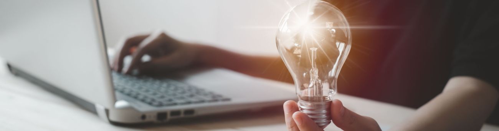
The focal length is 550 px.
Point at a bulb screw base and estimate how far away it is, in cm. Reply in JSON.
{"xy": [317, 111], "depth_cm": 43.2}
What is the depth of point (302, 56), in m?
0.473
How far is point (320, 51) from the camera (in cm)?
47.1
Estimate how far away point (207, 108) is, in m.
0.579
